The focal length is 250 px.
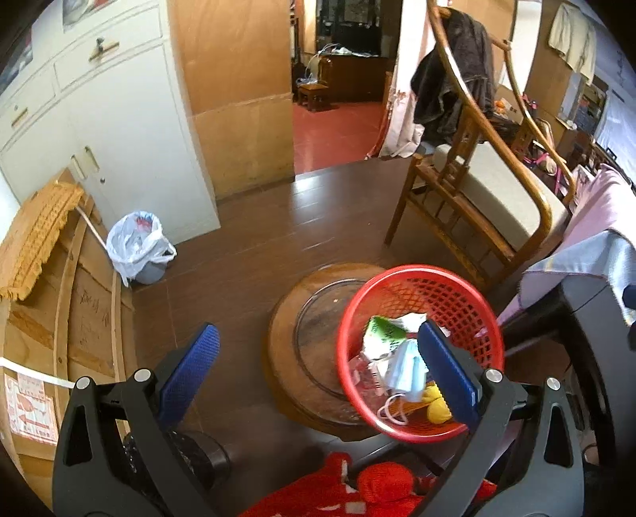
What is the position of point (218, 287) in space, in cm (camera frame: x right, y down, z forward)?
(-38.5, 12.5, 88.5)

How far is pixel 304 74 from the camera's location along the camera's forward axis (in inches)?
103.49

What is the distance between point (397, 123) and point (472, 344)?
5.285ft

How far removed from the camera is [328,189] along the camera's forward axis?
1.328 metres

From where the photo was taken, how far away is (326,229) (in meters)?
1.115

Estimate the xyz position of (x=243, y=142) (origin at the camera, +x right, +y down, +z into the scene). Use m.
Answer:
(-0.407, -0.600, 1.176)

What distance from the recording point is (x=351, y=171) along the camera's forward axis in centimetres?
148.0

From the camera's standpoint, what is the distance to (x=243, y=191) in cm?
129.2

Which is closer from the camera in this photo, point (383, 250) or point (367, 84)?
point (383, 250)

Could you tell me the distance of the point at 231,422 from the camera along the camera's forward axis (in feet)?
1.969

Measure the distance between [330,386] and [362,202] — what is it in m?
1.048

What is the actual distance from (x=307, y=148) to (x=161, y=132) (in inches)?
54.14

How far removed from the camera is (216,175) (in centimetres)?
123.4

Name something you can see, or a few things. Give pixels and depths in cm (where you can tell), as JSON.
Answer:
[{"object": "green-and-white carton", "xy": [384, 332], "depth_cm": 32.4}, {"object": "blue face mask", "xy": [406, 368], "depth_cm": 24.0}, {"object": "white cabinet", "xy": [119, 131]}, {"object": "wooden chair", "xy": [477, 199], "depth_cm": 57.9}, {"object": "white plastic bag", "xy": [137, 247]}, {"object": "yellow toy", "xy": [437, 406]}]

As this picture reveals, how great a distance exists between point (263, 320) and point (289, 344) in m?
0.451

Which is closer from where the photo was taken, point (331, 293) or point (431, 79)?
point (331, 293)

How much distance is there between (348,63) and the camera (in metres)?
2.341

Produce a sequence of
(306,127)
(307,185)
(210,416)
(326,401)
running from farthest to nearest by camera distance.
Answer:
(306,127)
(307,185)
(210,416)
(326,401)
